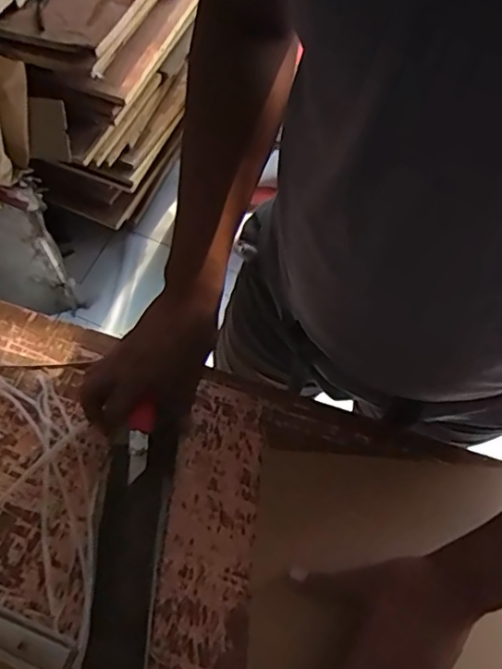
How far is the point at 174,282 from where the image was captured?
53.6 cm

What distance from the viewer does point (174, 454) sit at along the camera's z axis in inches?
23.23

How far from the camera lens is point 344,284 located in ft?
1.28

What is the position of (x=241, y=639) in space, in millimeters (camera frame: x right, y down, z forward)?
(-7, 256, 504)

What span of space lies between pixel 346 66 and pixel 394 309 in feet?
0.48

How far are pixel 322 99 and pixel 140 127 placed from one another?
1.11 metres

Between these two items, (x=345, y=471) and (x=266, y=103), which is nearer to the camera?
(x=266, y=103)

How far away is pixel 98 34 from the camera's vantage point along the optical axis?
3.257 feet

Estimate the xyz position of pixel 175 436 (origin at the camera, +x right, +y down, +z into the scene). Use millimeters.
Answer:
(-75, 101, 590)

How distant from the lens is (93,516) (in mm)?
539

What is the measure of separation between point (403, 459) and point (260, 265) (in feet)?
0.80

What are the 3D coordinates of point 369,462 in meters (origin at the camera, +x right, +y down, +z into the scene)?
(0.116, 0.125, 0.576)

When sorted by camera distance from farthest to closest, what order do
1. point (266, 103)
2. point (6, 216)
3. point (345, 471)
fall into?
point (6, 216), point (345, 471), point (266, 103)

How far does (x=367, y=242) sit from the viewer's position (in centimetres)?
34.2

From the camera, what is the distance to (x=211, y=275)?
519mm

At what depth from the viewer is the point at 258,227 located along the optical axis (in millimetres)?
623

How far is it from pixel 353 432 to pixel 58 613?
1.014 feet

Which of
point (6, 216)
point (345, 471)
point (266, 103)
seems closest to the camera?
point (266, 103)

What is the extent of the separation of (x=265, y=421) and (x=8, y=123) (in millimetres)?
847

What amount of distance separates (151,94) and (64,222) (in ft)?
1.99

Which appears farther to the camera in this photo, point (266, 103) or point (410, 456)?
point (410, 456)

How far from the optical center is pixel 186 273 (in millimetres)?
530
